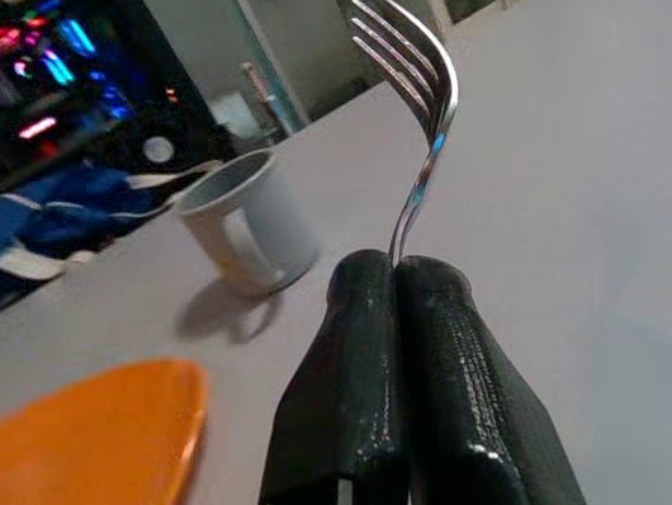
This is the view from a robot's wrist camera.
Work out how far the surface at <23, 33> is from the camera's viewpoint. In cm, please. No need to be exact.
Roughly 109 centimetres.
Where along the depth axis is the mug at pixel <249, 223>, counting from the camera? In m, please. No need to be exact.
0.33 metres from the camera.
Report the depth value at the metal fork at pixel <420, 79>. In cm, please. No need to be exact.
Close to 12 centimetres.
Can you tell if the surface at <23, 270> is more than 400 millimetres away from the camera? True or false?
true
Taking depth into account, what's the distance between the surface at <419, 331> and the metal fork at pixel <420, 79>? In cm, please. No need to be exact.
About 7 centimetres.
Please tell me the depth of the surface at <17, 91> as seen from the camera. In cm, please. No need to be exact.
Roughly 114 centimetres.
